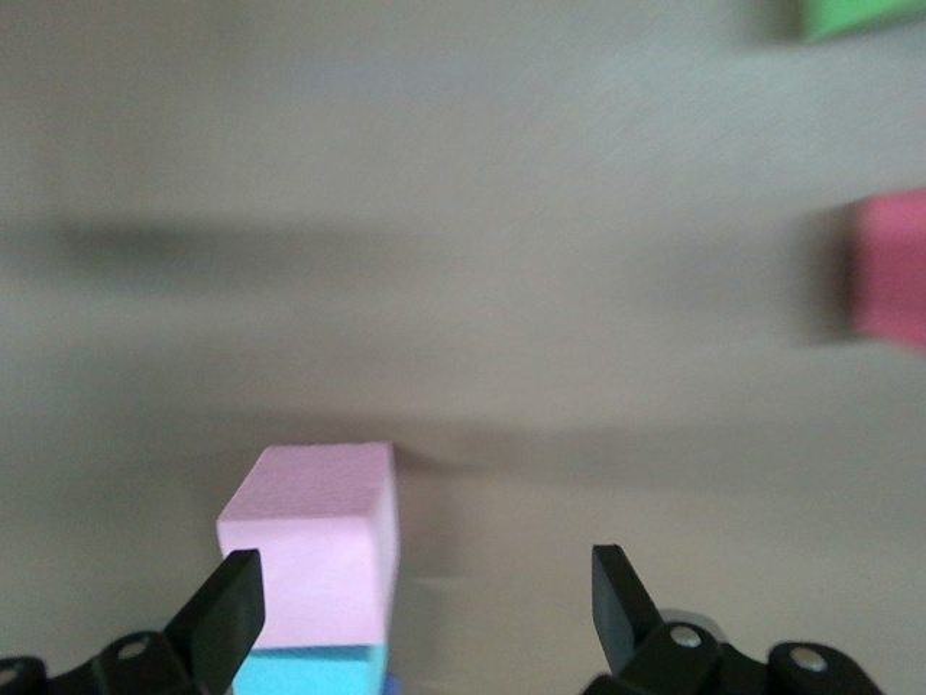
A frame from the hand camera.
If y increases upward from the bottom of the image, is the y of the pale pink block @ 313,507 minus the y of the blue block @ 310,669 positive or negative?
Positive

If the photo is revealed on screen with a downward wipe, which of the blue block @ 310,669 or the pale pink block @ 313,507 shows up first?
The pale pink block

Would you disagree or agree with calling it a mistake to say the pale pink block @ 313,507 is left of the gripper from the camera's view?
Disagree

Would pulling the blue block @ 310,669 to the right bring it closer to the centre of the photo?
Yes

